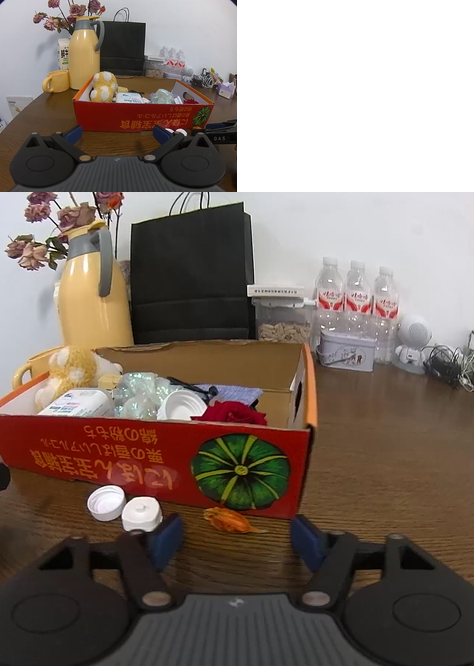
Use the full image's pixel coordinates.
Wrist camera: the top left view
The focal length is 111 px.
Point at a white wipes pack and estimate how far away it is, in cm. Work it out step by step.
Location: (129, 98)
Edge pixels: (115, 97), (142, 98)
Span in pixels = √((142 - 115)² + (98 - 97)²) = 27 px
True span ≈ 6.0 cm
Distance = focal length × true span / span in pixels = 111 × 6.0 / 27 = 24.7 cm
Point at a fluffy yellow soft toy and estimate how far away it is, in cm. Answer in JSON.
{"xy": [104, 88], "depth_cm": 26.5}
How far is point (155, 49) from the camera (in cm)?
62.6
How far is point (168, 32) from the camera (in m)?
0.577
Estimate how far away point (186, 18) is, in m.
0.519
